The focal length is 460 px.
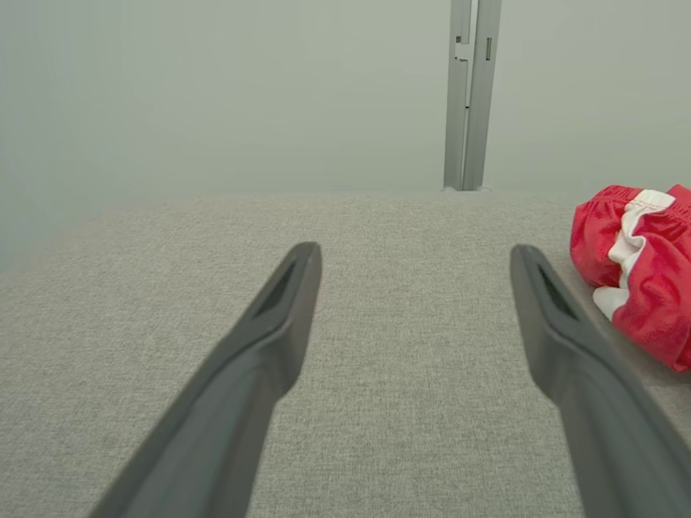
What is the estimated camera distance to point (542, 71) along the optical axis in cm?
71.3

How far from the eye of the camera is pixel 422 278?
0.350 m

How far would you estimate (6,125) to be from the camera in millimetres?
837

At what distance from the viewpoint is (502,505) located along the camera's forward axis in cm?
20.9

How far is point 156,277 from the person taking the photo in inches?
15.27

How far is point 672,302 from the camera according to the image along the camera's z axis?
0.229 metres

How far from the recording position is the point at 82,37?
0.750 metres

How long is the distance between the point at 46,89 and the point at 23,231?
0.996ft

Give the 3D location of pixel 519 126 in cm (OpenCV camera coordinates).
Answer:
(30.8, -23.7, 76.6)

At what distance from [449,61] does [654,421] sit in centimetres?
75.9

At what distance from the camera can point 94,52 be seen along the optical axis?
761mm

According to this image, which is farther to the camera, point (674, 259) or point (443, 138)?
point (443, 138)

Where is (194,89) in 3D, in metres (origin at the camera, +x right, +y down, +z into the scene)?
(-0.251, -0.286, 0.780)

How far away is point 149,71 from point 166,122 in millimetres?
85

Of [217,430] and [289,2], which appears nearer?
[217,430]

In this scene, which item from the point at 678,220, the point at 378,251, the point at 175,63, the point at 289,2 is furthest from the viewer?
the point at 175,63

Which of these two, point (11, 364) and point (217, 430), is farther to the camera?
point (11, 364)

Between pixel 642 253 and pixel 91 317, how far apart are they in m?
0.372

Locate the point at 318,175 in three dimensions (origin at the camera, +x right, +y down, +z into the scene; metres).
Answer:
(-0.047, -0.155, 0.845)

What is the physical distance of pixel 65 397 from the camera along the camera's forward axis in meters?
0.288

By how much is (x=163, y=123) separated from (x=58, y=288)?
0.501m

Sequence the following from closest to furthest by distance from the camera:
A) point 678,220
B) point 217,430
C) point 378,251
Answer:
1. point 217,430
2. point 678,220
3. point 378,251

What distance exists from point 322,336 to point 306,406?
0.054 meters
